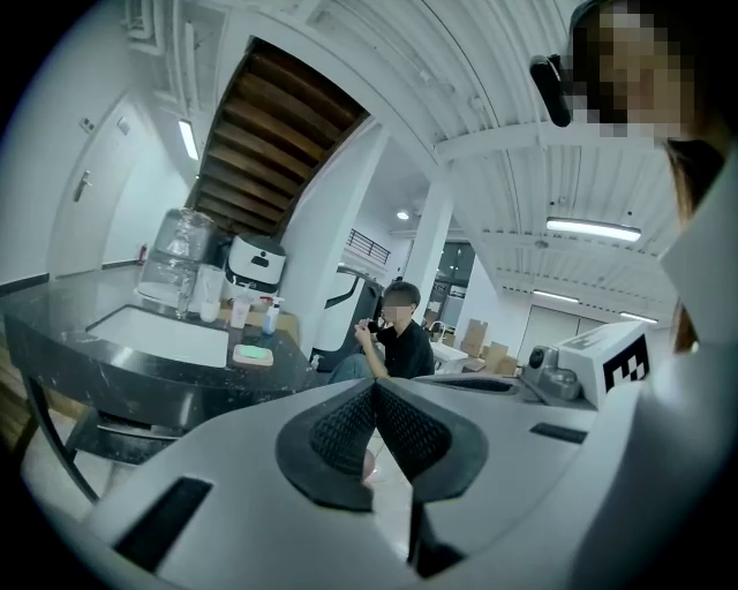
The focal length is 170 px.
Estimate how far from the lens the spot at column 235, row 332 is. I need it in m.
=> Approximately 0.589 m.
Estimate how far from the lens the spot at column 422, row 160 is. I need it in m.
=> Approximately 1.525 m.
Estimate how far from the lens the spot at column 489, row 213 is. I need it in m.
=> Approximately 2.269 m.
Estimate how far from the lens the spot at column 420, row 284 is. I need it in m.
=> Approximately 1.616 m.
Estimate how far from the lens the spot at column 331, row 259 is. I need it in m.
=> Approximately 1.209 m.
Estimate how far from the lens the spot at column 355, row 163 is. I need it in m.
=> Approximately 1.391 m.
